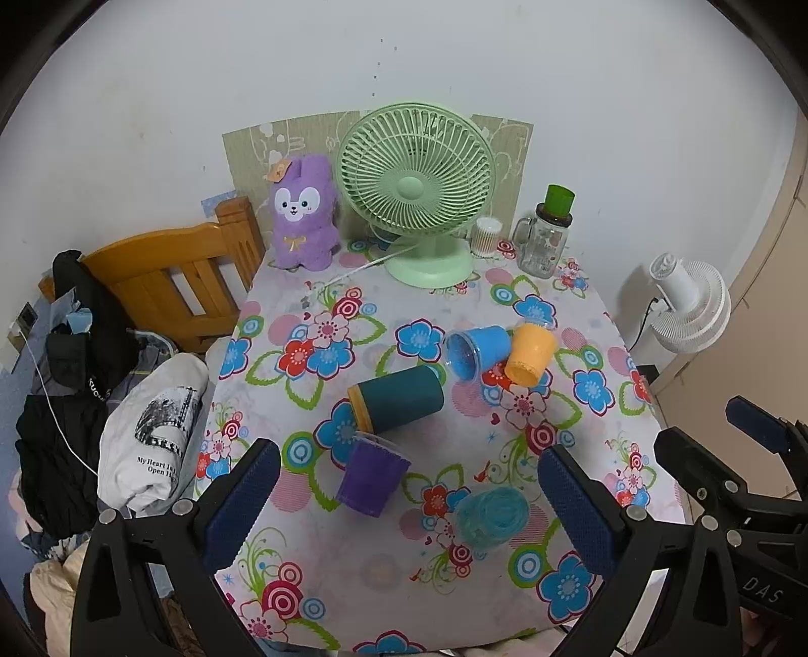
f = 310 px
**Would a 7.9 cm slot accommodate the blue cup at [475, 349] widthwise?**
yes

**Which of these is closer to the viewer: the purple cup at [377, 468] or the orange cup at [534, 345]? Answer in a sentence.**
Looking at the purple cup at [377, 468] and the orange cup at [534, 345], what sits nearer the lens is the purple cup.

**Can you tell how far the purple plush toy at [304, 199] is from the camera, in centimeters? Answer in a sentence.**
The distance between the lens and the purple plush toy at [304, 199] is 48.8 cm.

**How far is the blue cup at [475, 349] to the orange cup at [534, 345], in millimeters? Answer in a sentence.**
A string stretched from the blue cup at [475, 349] to the orange cup at [534, 345] would measure 93 mm.

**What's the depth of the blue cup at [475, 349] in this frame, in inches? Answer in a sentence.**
From where the picture was taken, the blue cup at [475, 349] is about 15.1 in away.

